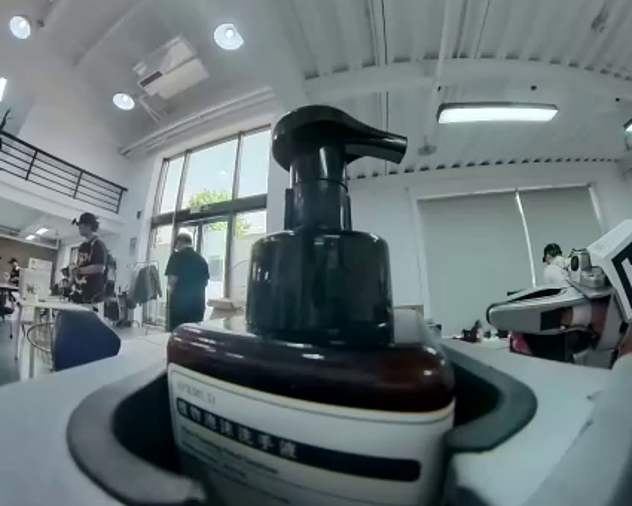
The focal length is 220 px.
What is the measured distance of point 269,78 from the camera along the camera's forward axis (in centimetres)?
126.8

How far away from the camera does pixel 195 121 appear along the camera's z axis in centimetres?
415.8

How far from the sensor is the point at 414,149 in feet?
8.501

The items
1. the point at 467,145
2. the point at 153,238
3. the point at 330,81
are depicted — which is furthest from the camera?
the point at 153,238

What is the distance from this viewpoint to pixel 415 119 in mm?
2073

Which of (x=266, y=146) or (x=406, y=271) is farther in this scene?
(x=266, y=146)

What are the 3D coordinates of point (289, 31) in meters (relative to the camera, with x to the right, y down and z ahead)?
(-0.172, -1.495, 1.115)

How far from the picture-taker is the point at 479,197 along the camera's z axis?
3017 millimetres

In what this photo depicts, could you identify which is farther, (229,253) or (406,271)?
(229,253)

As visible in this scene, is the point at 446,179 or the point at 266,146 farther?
the point at 266,146

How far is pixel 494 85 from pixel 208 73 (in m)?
4.790

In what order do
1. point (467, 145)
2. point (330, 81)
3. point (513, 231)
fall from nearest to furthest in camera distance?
point (330, 81)
point (467, 145)
point (513, 231)

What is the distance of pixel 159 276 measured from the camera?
4.406 m

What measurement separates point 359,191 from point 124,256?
550.3cm

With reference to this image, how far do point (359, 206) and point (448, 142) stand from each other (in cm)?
152.0

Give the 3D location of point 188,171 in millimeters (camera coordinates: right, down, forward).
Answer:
(-3054, -1910, 4694)

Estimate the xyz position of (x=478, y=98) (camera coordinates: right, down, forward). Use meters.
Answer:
(1.564, -1.435, 1.594)

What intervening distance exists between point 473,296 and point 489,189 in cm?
163.6

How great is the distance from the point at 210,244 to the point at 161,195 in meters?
2.308

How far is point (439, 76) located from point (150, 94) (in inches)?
217.76

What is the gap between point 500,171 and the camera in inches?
110.82

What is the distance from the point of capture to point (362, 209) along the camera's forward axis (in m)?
3.302

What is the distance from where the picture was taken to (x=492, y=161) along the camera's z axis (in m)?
2.754
